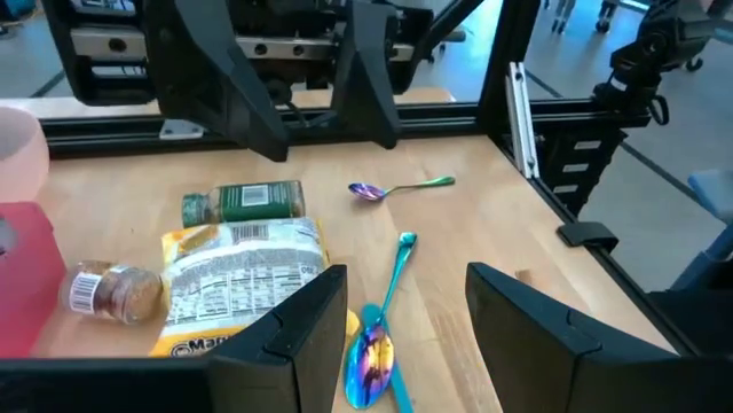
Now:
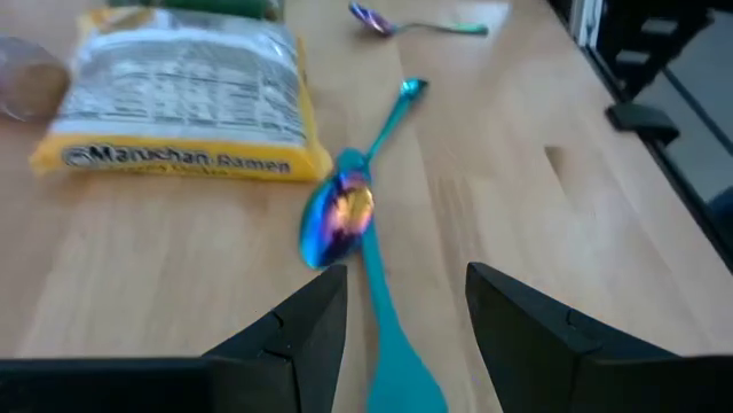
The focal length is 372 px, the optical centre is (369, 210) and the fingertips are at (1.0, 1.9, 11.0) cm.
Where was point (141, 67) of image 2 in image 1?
[220, 277]
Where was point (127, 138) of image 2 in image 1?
[215, 330]
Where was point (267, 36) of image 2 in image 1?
[298, 231]
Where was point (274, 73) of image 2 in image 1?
[308, 261]
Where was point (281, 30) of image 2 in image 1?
[305, 221]
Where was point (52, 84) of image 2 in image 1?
[153, 295]
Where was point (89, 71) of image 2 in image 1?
[182, 283]
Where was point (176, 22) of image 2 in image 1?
[236, 235]
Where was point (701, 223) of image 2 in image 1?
[646, 309]
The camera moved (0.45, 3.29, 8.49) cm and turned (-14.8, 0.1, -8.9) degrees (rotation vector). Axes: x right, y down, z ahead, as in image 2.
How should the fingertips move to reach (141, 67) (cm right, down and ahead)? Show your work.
In image 1: (220, 277)
Lens distortion: small
With the camera's turn undone = (220, 277) rotated by (14.8, -0.1, 8.9) degrees = (219, 157)
Shift in y = 157 - 67 = 90 px
Pixels from centre = 157 - 210 = -53 px
Depth = (focal length * move down - pixels from centre * move ahead) / shift = (372 * 3.29 - (-53) * 8.49) / 90 = (1223.88 - (-449.97)) / 90 = 1673.85 / 90 = 18.6 cm
Right of the camera ≈ -11.6 cm
Down from the camera ≈ -7.2 cm
Offset = (right, down, depth) - fingertips = (-11.6, -7.2, 18.6) - (1.0, 1.9, 11.0) = (-12.6, -9.1, 7.6) cm
Would the fingertips close on that exact spot? no
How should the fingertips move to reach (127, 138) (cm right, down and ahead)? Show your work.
In image 1: (215, 330)
Lens distortion: small
With the camera's turn undone = (215, 330) rotated by (14.8, -0.1, 8.9) degrees = (212, 207)
Shift in x = 212 - 127 = 85 px
Pixels from centre = 212 - 369 = -157 px
Depth = (focal length * move right - pixels from centre * move ahead) / shift = (372 * 0.45 - (-157) * 8.49) / 85 = (167.4 - (-1332.93)) / 85 = 1500.33 / 85 = 17.7 cm
Right of the camera ≈ -11.7 cm
Down from the camera ≈ -3.4 cm
Offset = (right, down, depth) - fingertips = (-11.7, -3.4, 17.7) - (1.0, 1.9, 11.0) = (-12.7, -5.3, 6.7) cm
Would the fingertips close on that exact spot? no
